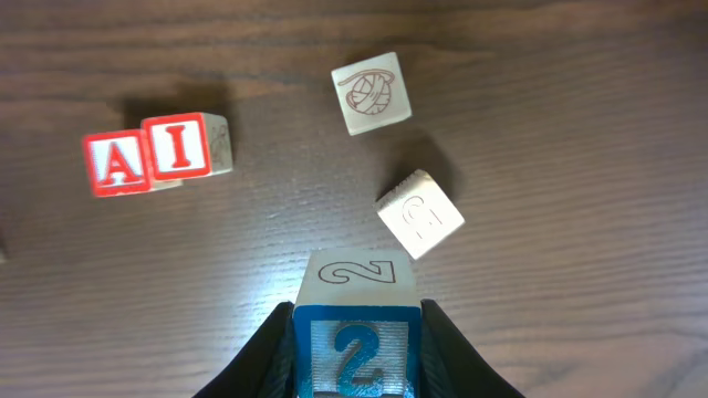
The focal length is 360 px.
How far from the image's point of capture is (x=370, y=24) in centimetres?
18.6

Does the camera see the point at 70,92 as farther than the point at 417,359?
Yes

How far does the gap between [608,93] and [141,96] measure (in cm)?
25.0

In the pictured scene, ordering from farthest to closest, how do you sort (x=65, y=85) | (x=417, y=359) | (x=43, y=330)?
(x=43, y=330)
(x=65, y=85)
(x=417, y=359)

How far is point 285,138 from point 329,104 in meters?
0.03

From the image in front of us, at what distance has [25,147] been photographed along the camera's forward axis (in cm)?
20.0

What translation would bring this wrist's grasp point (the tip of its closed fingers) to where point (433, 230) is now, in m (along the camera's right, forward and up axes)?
(0.039, 0.075, 0.019)

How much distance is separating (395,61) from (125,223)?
0.17 metres

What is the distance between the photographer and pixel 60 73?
194 millimetres

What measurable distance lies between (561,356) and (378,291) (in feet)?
0.60

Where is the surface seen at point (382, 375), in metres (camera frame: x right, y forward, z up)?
(0.007, 0.081, -0.040)

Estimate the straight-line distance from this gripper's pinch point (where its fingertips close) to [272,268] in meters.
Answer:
0.12

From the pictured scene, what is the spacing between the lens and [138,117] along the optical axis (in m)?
0.20

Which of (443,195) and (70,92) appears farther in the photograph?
(70,92)

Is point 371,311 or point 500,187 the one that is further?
point 500,187

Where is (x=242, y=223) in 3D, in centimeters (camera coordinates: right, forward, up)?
(-6.1, 20.2, -1.5)

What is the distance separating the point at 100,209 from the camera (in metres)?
0.20

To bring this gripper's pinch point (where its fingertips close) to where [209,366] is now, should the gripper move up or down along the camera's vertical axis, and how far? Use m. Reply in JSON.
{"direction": "down", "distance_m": 0.067}

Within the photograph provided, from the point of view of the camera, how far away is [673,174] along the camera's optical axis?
19.2cm

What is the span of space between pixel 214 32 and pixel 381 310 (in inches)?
6.91

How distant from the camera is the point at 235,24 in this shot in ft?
0.62

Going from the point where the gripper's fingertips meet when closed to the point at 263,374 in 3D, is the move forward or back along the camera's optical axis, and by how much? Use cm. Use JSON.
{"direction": "back", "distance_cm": 3.2}

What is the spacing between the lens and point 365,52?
188mm

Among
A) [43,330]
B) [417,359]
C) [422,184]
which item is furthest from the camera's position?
[43,330]

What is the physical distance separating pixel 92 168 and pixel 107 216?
0.04 meters

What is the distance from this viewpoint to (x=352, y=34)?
187 millimetres

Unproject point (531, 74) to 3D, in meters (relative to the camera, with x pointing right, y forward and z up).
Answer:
(0.095, 0.187, 0.064)
